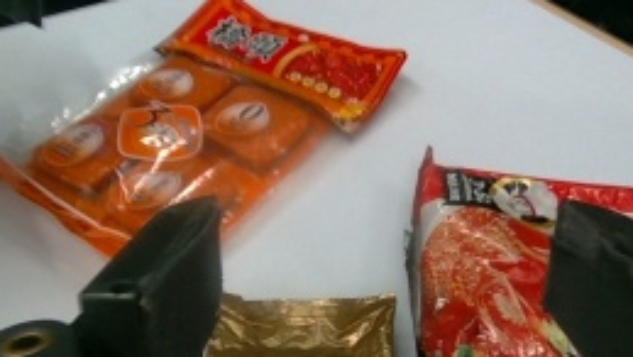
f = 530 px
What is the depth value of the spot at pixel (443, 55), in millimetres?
443 mm
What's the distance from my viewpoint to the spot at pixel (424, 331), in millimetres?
233 mm
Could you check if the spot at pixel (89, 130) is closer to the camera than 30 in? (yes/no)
yes
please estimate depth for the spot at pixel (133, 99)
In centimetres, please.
36.4 cm
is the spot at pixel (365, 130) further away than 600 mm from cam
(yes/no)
no
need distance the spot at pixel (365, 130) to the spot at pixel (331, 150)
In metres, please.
0.032 m
